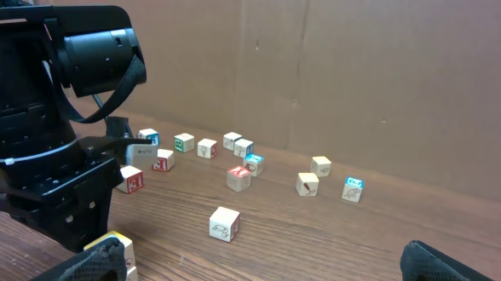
- Give the horizontal offset in the image from the fingertips to the pale wooden cube @ [226, 217].
- left by 0.058 meters
- What is the remaining forward travel for the fingers to reach the pale wooden cube @ [226, 217]?
- 0.218 meters
